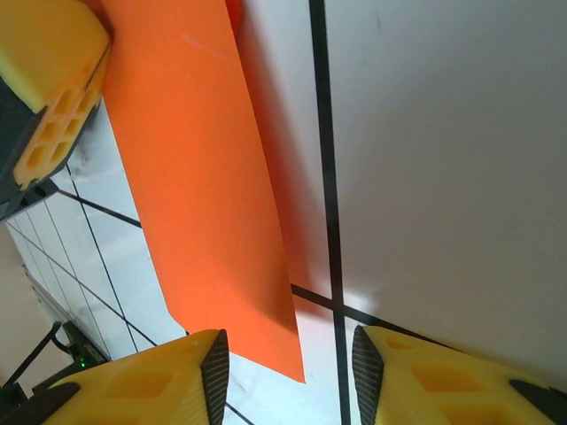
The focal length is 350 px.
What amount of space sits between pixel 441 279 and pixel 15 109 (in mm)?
126

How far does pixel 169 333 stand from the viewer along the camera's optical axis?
21.0cm

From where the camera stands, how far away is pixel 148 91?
0.393ft

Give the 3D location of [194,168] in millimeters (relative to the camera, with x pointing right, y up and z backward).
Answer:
(-30, 16, -118)

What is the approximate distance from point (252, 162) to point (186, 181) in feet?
0.122

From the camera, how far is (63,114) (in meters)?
0.121

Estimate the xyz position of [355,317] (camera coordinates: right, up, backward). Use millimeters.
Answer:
(20, -28, -97)

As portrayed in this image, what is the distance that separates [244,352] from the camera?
145 millimetres

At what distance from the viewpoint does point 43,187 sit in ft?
0.543

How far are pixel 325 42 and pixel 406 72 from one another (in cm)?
1.9

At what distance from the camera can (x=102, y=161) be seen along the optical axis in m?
0.176

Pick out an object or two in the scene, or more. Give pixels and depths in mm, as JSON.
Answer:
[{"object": "paper", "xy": [204, 195], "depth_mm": 121}]

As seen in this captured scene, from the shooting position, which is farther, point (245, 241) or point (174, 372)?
point (245, 241)

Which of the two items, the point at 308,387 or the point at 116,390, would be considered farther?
the point at 308,387

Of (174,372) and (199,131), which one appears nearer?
(174,372)

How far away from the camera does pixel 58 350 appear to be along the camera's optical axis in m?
0.668

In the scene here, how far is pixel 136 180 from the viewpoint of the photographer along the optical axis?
5.96 inches

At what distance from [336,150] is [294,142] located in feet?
0.040
